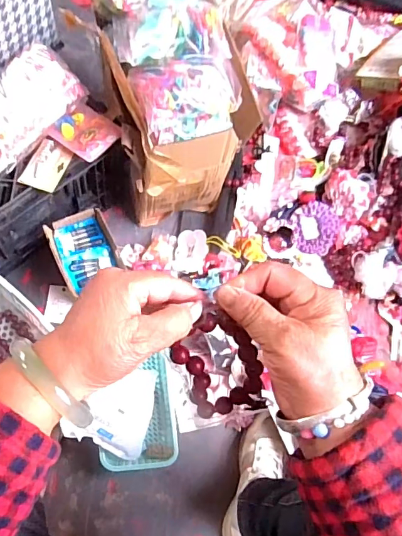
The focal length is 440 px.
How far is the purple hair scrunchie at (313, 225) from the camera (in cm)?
86.3
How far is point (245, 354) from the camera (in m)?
0.329
